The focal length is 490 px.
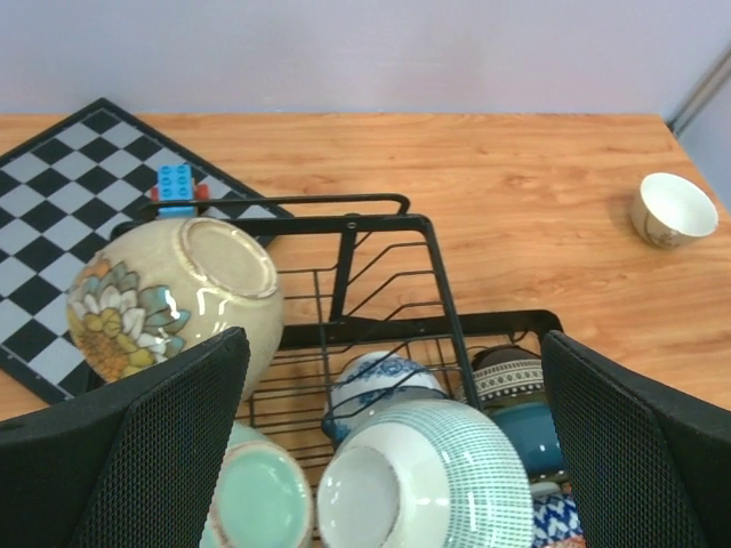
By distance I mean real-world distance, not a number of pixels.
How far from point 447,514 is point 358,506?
3.8cm

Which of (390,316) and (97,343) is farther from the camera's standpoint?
(390,316)

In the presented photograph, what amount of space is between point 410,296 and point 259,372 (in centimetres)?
34.8

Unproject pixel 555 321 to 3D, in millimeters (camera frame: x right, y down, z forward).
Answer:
(210, 52, 531)

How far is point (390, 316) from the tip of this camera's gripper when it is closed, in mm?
394

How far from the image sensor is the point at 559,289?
0.641 m

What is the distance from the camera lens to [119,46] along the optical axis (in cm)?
61.9

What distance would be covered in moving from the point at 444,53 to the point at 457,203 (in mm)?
220

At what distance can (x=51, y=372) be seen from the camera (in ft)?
1.563

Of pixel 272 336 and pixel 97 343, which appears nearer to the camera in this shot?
pixel 97 343

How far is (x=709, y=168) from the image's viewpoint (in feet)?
2.813

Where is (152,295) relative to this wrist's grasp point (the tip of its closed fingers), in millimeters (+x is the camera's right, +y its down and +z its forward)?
(-107, -10, 85)

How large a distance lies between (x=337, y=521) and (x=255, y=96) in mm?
631

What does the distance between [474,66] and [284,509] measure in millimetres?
697

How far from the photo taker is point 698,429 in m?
0.073

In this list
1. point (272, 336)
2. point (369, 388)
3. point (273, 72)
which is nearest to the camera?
point (272, 336)

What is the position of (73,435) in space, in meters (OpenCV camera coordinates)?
(-0.043, 0.024, 0.074)

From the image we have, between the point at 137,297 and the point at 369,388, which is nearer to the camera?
the point at 137,297

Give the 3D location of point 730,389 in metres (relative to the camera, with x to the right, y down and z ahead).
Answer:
(0.463, 0.147, 0.591)

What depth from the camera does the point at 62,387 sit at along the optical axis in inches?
18.54

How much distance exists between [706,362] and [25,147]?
0.891 metres

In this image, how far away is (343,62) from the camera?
0.691 m

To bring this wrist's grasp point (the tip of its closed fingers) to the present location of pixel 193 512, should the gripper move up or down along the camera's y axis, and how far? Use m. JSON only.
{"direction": "down", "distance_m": 0.034}

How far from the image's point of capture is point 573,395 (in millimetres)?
121

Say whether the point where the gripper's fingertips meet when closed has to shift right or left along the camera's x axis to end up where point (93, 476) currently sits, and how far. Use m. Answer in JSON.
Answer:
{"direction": "left", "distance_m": 0.050}

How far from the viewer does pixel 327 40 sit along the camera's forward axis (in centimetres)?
66.1

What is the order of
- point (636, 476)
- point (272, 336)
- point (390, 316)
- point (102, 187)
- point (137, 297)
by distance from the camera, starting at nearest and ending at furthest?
1. point (636, 476)
2. point (137, 297)
3. point (272, 336)
4. point (390, 316)
5. point (102, 187)
